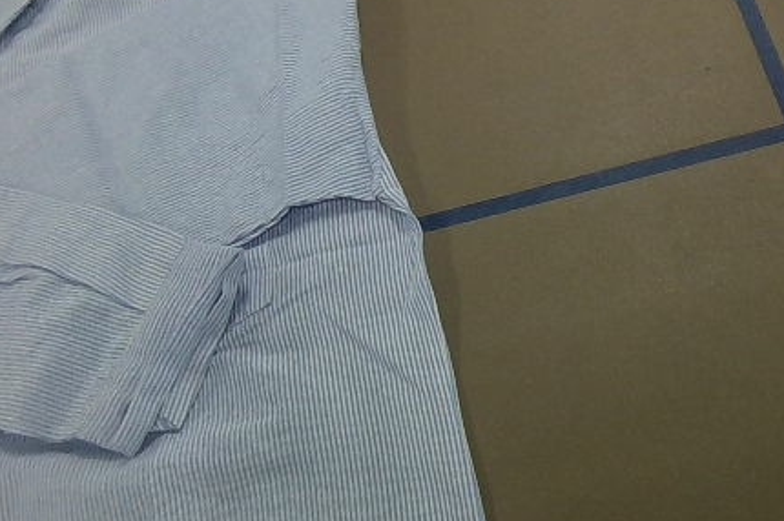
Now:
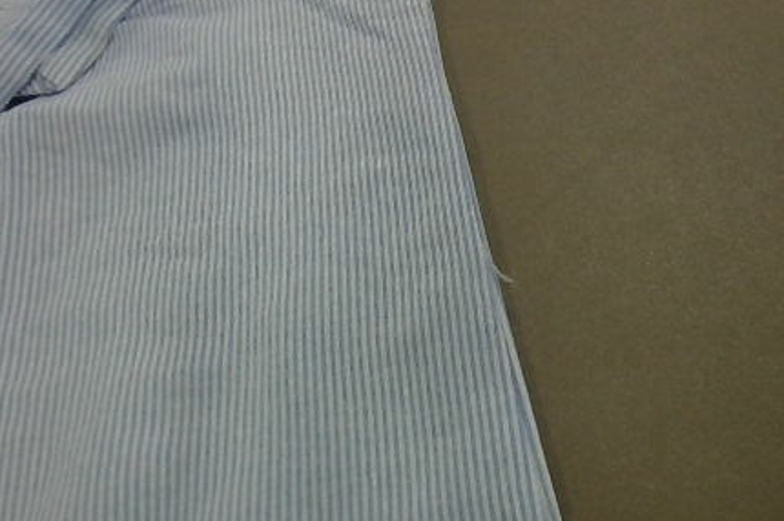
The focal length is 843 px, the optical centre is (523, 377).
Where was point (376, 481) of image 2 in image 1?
out of view
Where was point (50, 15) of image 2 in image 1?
[162, 360]
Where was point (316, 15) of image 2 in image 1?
[363, 359]
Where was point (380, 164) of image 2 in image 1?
[420, 510]
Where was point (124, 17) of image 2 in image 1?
[216, 350]
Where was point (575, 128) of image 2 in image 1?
[557, 480]
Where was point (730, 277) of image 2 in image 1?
out of view
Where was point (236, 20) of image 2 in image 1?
[303, 363]
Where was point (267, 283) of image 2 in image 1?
out of view
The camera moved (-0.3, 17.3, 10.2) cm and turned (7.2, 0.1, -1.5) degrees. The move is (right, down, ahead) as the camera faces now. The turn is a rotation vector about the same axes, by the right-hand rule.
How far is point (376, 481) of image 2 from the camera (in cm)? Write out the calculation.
Match in image 1: out of view, so can't triangulate
Estimated depth ≈ 21.3 cm
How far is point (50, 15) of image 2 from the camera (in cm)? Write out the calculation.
Match in image 1: (162, 360)
Lens distortion: small
With the camera's turn undone = (162, 360) rotated by (-7.2, -0.1, 1.5) degrees = (158, 457)
Shift in y = 457 − 15 = 442 px
Pixels from centre = 457 − 377 = 80 px
Depth = (focal length × move down − pixels from centre × move ahead) ÷ shift = (843 × 17.3 − 80 × 10.2) ÷ 442 = (14583.9 − 816) ÷ 442 = 13767.9 ÷ 442 = 31.1 cm
